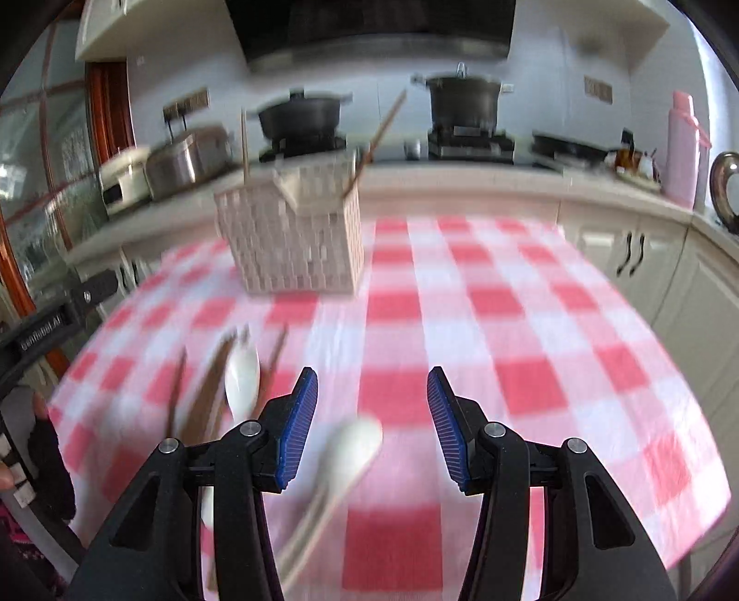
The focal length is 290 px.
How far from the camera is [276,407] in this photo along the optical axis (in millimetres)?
88

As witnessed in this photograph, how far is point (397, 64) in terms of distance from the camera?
2.462 feet

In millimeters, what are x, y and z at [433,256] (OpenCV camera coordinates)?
(86, -69, 388)

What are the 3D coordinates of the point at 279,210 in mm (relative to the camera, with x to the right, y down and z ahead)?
(-92, -95, 264)

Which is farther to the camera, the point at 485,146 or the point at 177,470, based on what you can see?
the point at 485,146

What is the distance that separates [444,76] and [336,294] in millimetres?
640

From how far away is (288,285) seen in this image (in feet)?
1.059

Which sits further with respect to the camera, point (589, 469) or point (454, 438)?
point (454, 438)

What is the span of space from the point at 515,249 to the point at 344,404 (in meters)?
0.343

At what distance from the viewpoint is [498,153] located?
0.614 meters

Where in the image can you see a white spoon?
(347,458)

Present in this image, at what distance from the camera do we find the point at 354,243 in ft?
1.010

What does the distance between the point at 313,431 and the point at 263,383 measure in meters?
0.069

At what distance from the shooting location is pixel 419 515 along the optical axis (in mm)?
135

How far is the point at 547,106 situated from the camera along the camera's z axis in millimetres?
769

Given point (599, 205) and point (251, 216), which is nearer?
point (251, 216)

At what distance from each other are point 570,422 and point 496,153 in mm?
683

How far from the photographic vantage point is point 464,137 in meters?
0.604
